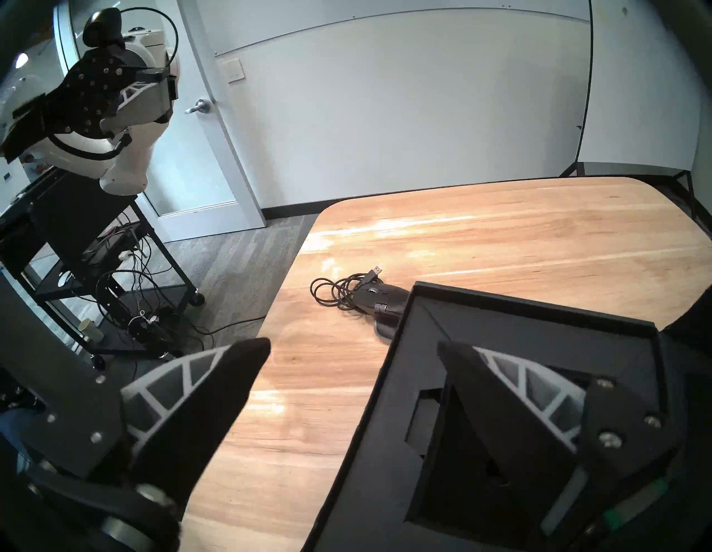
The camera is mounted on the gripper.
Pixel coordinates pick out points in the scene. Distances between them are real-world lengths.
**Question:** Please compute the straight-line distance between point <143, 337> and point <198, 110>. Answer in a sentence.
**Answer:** A string stretched from point <143, 337> to point <198, 110> would measure 4.7 ft.

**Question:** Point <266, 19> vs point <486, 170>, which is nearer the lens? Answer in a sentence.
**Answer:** Comparing how far point <266, 19> and point <486, 170> are from the camera, the nearer is point <266, 19>.

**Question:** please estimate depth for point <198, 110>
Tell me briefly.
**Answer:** The depth of point <198, 110> is 5.2 ft.

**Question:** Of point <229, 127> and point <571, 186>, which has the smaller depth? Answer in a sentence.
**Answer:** Of point <571, 186> and point <229, 127>, the one nearer the lens is point <571, 186>.

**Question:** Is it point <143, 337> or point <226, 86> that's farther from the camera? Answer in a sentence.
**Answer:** Of point <143, 337> and point <226, 86>, the more distant from the viewpoint is point <226, 86>.

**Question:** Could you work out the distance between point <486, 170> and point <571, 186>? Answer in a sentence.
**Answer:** Taking depth into account, point <486, 170> and point <571, 186> are 4.7 ft apart.

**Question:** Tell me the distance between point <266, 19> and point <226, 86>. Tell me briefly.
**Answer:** Straight-line distance, point <266, 19> to point <226, 86>: 1.6 ft.

